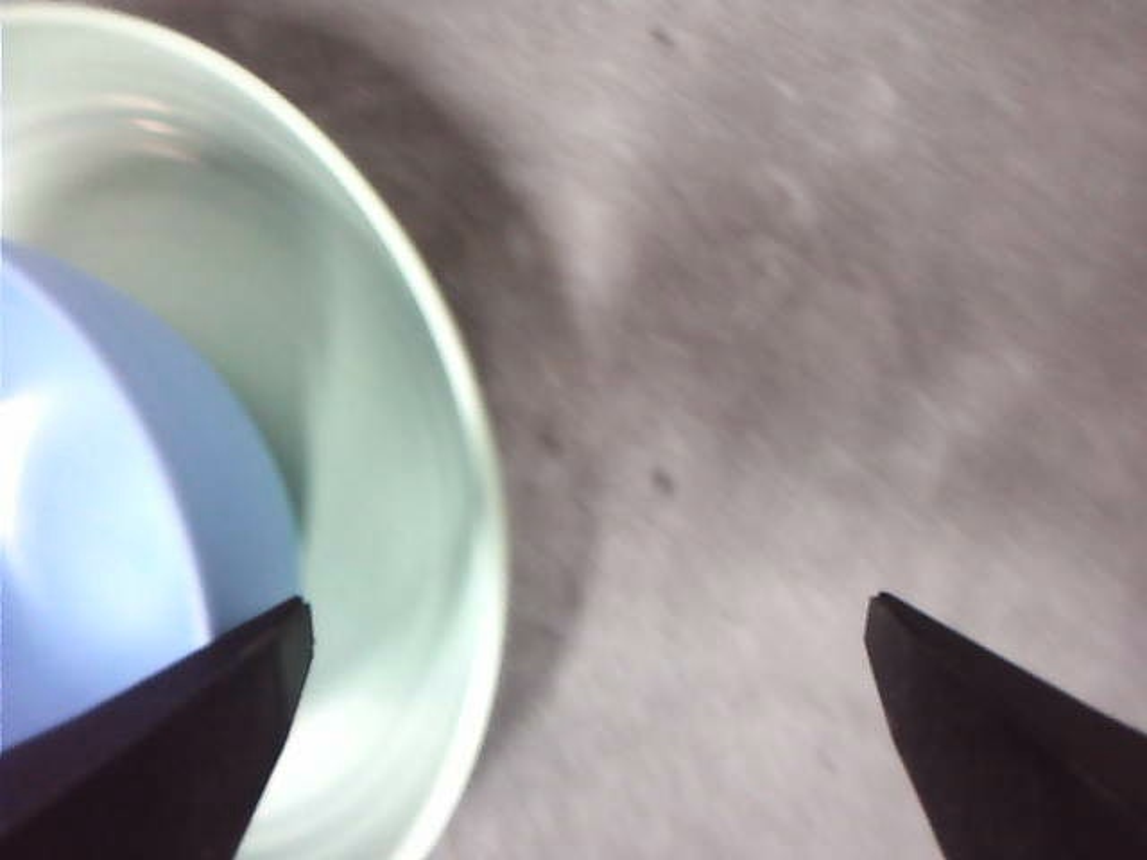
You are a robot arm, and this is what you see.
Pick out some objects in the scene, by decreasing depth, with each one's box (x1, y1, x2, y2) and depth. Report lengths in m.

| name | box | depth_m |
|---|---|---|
| light green bowl | [0, 5, 507, 858] | 0.177 |
| blue cup | [0, 244, 299, 749] | 0.177 |

